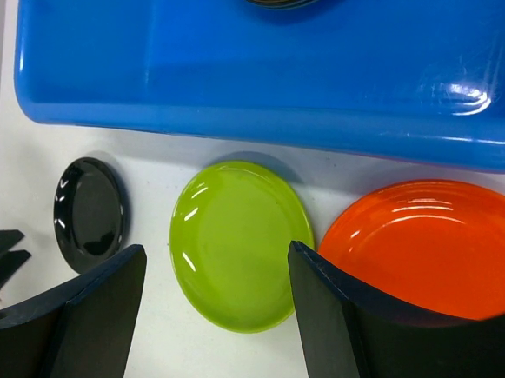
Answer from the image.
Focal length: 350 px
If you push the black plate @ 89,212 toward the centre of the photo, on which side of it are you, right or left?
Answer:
left
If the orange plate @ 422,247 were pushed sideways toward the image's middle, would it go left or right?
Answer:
left
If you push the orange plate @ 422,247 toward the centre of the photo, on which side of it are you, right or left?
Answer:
right
